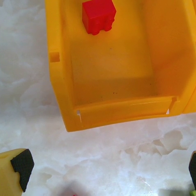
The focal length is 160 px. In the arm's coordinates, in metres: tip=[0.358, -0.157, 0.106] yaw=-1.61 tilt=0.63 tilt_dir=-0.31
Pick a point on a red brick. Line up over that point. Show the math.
Red brick: at (99, 16)
Spot straight below the gripper: (94, 140)
Gap right in the picture ≈ -0.002 m
Gap up in the picture ≈ 0.130 m
Picture right, in the arm's axes = (cos(yaw), sin(yaw)) = (cos(-1.61), sin(-1.61)) = (-0.039, -0.999)
Picture up, in the arm's axes = (-sin(yaw), cos(yaw)) = (0.999, -0.039)
Move = gap right × picture right + gap up × picture up = -0.002 × (-0.039, -0.999) + 0.130 × (0.999, -0.039) = (0.130, -0.003) m
New position = tip + move = (0.358, -0.157) + (0.130, -0.003) = (0.488, -0.160) m
Distance to move = √(0.130² + (-0.003)²) = 0.130 m
Lined up before the move (within 0.02 m)? 0.130 ≥ 0.02, so no
